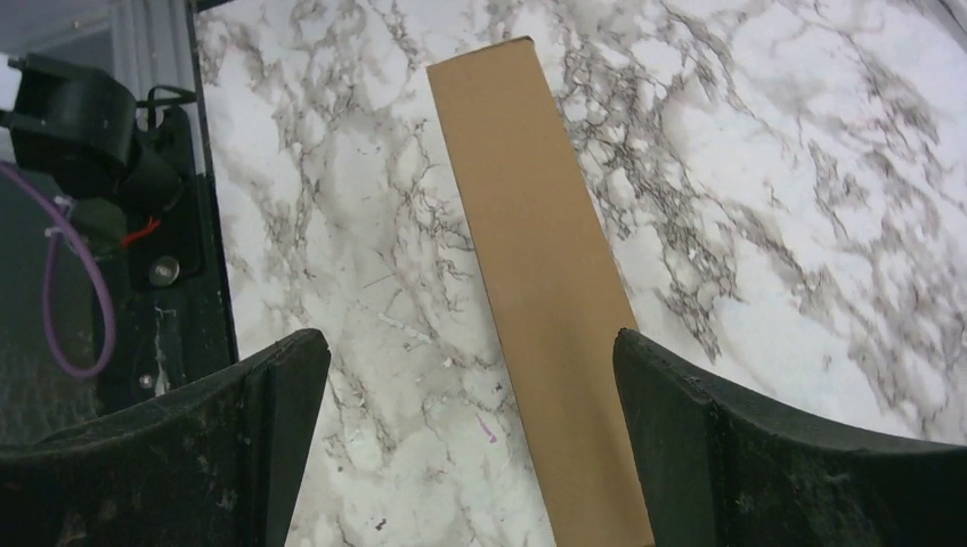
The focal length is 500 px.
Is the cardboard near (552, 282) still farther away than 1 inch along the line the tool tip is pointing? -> Yes
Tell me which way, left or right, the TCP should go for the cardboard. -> Right
